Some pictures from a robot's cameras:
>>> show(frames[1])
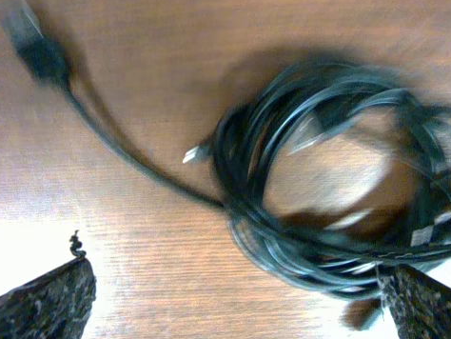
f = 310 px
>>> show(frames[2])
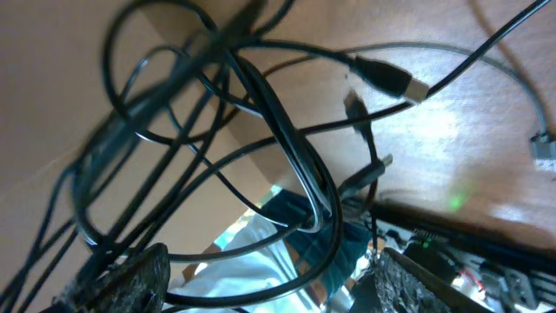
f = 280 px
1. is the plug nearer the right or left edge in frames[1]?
Left.
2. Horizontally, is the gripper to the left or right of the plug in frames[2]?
Left.
